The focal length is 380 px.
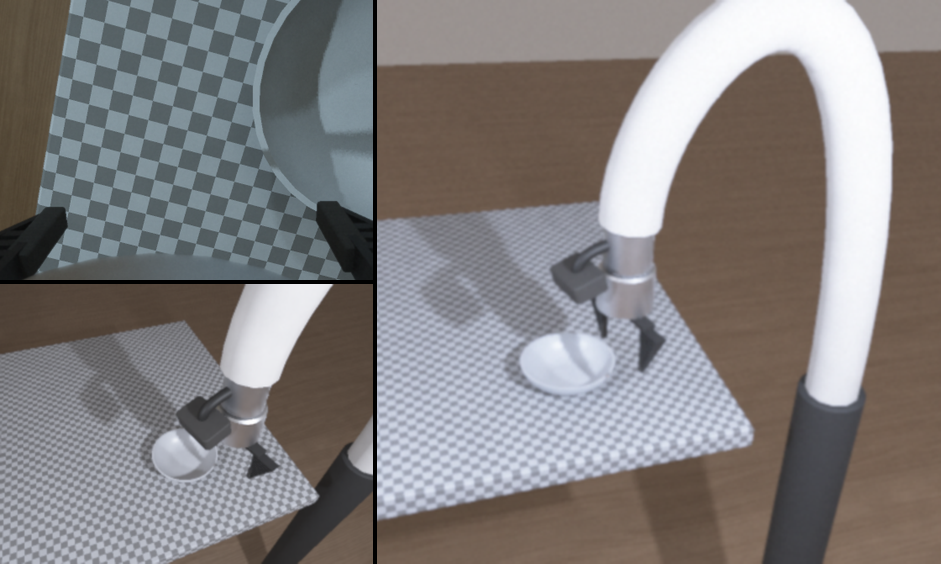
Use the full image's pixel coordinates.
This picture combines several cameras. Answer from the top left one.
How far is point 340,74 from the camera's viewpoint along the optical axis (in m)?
0.181

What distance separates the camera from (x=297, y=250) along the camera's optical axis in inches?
8.42

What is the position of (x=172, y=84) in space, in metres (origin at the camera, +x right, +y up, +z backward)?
(-0.007, 0.029, -0.193)

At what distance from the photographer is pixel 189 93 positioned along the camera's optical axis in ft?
0.635

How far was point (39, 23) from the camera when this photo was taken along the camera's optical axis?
1.048 m

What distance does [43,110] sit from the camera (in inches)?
43.93

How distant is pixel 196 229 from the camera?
8.46 inches

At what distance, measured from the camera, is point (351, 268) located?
0.091 meters

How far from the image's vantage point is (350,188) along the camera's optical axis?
0.185m

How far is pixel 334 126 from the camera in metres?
0.188
